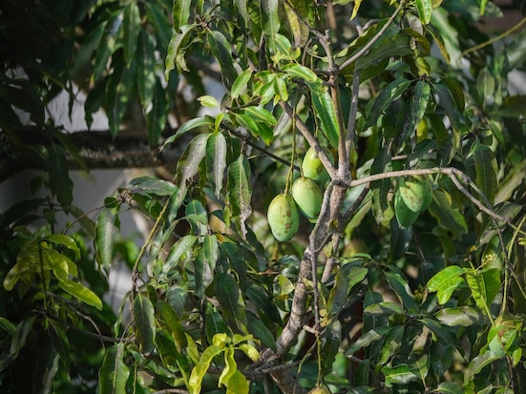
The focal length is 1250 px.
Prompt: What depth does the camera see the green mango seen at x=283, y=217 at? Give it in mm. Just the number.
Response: 2445

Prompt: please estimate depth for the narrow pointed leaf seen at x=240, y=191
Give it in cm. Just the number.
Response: 245.3

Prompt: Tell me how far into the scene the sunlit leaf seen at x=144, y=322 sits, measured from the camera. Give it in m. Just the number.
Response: 2.517

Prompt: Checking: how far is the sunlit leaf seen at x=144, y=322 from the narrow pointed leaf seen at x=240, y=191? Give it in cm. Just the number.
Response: 33.6

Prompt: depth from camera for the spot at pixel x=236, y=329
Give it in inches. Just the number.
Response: 99.3

